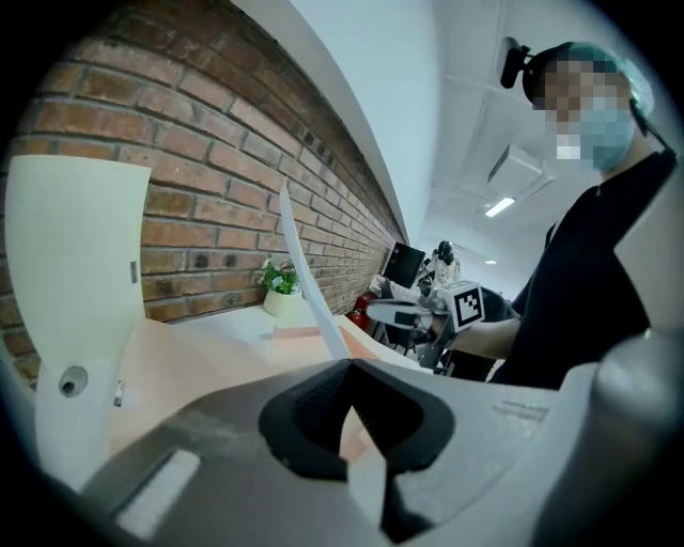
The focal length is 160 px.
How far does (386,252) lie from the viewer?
6.696 ft

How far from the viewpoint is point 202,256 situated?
30.4 centimetres

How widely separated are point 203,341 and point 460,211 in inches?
193.89

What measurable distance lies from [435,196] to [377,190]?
3.453 metres

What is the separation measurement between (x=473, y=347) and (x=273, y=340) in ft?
1.461

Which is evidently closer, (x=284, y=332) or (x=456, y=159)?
(x=284, y=332)

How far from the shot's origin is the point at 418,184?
149.3cm

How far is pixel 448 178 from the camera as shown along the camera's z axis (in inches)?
105.28

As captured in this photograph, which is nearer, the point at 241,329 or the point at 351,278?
the point at 241,329

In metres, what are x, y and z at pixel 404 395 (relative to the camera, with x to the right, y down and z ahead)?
(0.026, 0.054, 0.061)

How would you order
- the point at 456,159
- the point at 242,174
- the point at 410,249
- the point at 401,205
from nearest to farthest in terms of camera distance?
the point at 242,174
the point at 401,205
the point at 410,249
the point at 456,159

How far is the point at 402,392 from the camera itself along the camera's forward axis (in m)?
0.063

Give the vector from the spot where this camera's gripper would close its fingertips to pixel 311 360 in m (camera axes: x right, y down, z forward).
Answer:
(-0.092, 0.153, 0.255)

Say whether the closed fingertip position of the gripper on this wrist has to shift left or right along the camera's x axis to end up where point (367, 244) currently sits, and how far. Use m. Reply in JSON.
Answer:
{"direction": "right", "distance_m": 0.163}

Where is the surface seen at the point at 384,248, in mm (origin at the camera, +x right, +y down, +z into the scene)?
(453, -330, 1858)

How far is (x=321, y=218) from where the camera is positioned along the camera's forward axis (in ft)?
2.130

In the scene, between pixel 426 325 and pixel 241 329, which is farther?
pixel 241 329

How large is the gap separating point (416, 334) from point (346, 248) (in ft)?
2.546

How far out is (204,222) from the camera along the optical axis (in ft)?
0.922

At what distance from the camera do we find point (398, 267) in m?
1.919

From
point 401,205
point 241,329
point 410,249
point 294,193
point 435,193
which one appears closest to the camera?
point 241,329

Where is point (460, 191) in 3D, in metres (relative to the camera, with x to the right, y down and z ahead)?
(2.471, -1.835, 2.833)

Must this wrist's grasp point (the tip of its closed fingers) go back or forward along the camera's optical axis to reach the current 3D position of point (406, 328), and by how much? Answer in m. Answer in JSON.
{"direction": "forward", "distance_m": 0.129}

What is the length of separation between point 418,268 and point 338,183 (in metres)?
1.522

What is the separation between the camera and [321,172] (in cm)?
52.9

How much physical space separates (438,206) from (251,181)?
4610 millimetres

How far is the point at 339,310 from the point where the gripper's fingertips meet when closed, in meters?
1.239
